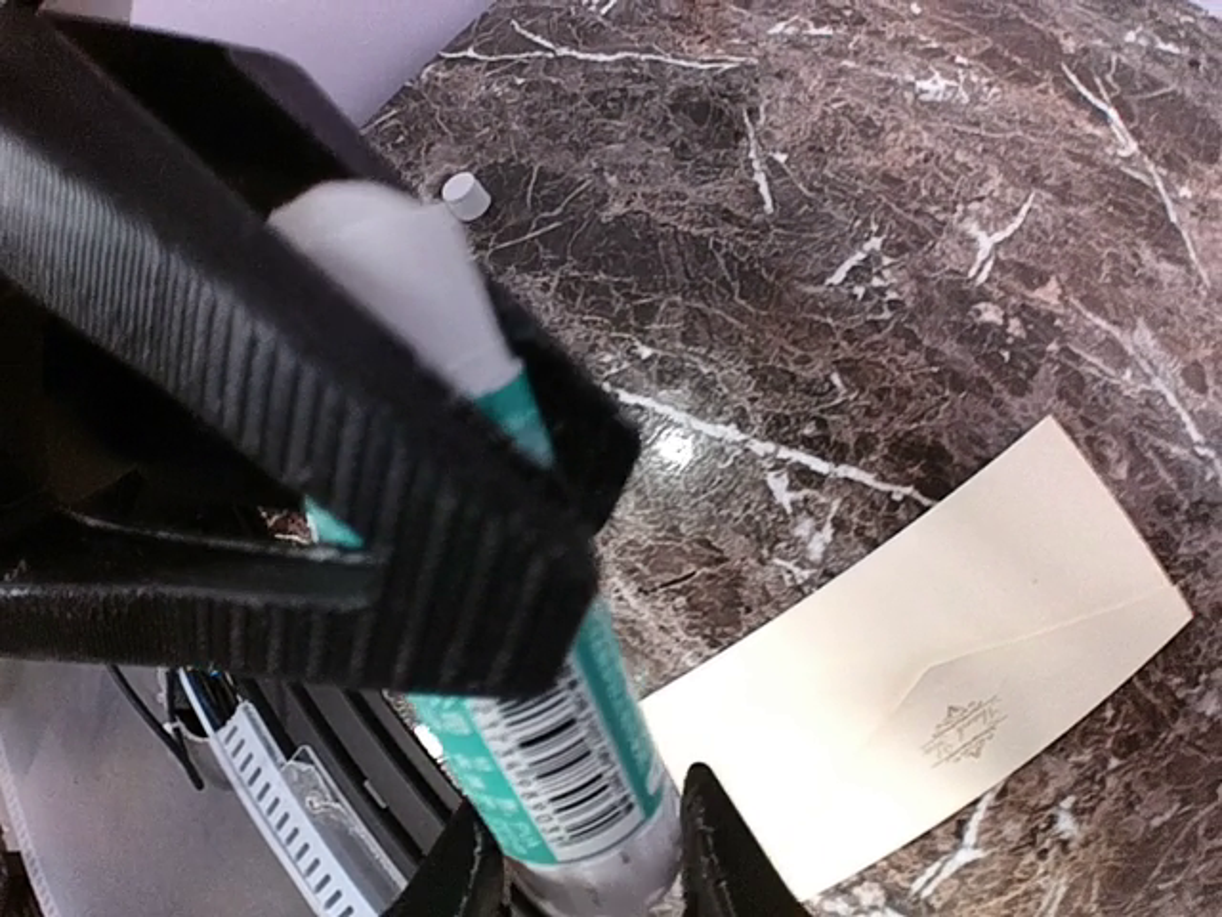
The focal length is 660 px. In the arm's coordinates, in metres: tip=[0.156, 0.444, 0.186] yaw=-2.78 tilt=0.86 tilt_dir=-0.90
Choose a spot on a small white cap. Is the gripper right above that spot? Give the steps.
Small white cap: at (478, 199)
Where the gripper would land: (736, 731)
Error right in the picture ≈ -0.134 m
Error up in the picture ≈ 0.304 m
Picture right, in the arm's axes = (cos(yaw), sin(yaw)) = (cos(-2.78), sin(-2.78)) = (-0.935, -0.354)
Picture up, in the arm's axes = (-sin(yaw), cos(yaw)) = (0.354, -0.935)
Move = error right * picture right + error up * picture up = -0.134 * (-0.935, -0.354) + 0.304 * (0.354, -0.935) = (0.233, -0.237) m
Goal = tip + move = (0.156, 0.444) + (0.233, -0.237) = (0.389, 0.207) m
Distance to move = sqrt(0.233^2 + (-0.237)^2) = 0.332 m
Lined up (within 0.02 m)? 0.332 >= 0.02, so no
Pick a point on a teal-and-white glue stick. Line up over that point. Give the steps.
Teal-and-white glue stick: at (562, 772)
Where the gripper would land: (736, 731)
Error right in the picture ≈ 0.010 m, ignoring height (the point only appears left of the landing spot because of the viewpoint)
Error up in the picture ≈ 0.007 m, ignoring height (the point only appears below the landing spot because of the viewpoint)
Picture right, in the arm's axes = (cos(yaw), sin(yaw)) = (cos(-2.78), sin(-2.78)) = (-0.935, -0.354)
Picture up, in the arm's axes = (-sin(yaw), cos(yaw)) = (0.354, -0.935)
Move = error right * picture right + error up * picture up = 0.010 * (-0.935, -0.354) + 0.007 * (0.354, -0.935) = (-0.007, -0.010) m
Goal = tip + move = (0.156, 0.444) + (-0.007, -0.010) = (0.149, 0.434) m
Distance to move = sqrt((-0.007)^2 + (-0.010)^2) = 0.012 m
Lined up to begin with (within 0.02 m)? 0.012 < 0.02, so yes
